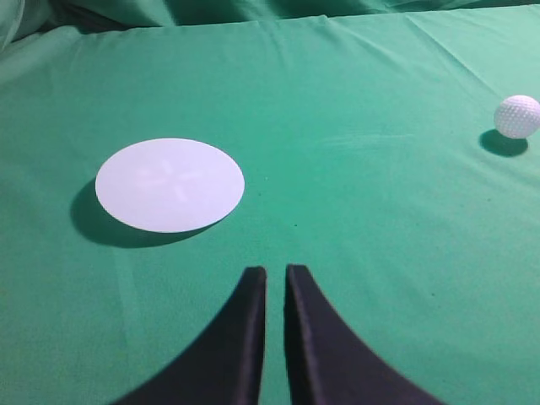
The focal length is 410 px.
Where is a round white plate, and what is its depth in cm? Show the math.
Pixel: (167, 185)
Endpoints: (95, 185), (244, 185)
Apparent size = 244 - 95 = 149 px
Actual size ≈ 11.7 cm
Depth = focal length × actual size / apparent size = 410 × 11.7 / 149 = 32.2 cm
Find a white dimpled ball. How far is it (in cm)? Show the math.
Pixel: (518, 113)
Endpoints: (517, 95), (517, 138)
Apparent size = 138 - 95 = 43 px
Actual size ≈ 3.9 cm
Depth = focal length × actual size / apparent size = 410 × 3.9 / 43 = 37.2 cm
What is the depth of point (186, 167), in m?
0.357
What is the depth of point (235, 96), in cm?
46.9
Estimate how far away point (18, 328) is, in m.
0.244
